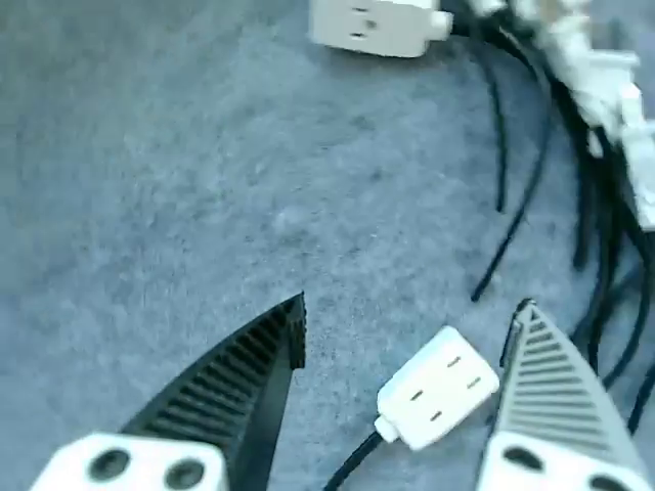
the plug at (446, 381) range from camera: 20 cm
length (the plug at (446, 381)): 6 cm
